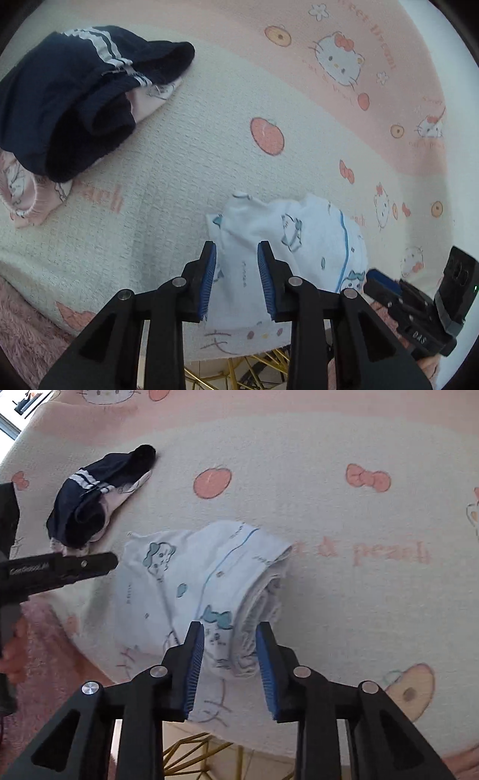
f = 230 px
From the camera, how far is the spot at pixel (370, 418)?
Approx. 235 mm

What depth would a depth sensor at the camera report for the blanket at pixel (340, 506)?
Approx. 221 mm

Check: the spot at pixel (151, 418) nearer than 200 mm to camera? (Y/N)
N

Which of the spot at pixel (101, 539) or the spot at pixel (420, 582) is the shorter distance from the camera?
The spot at pixel (420, 582)

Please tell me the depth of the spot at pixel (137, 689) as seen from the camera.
Approx. 65 mm

